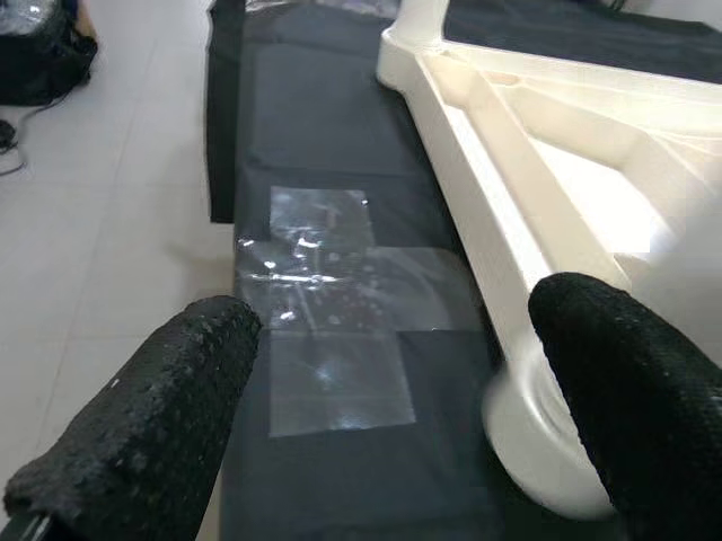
Range to the black mat at pixel <327, 147>?
In camera coordinates, the black mat at pixel <327, 147> has a depth of 36.1 cm.

Is the spot at pixel <404, 331> set back farther from the camera than the spot at pixel <521, 506>?
yep

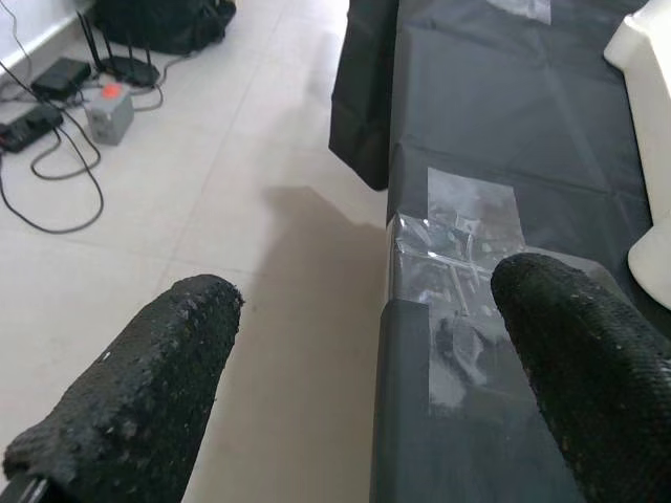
Range to the spot at pixel <546, 365>?
In camera coordinates, the spot at pixel <546, 365> has a depth of 8.1 cm.

Is the spot at pixel <434, 182> set back farther from the camera than the floor at pixel <252, 210>?
nope

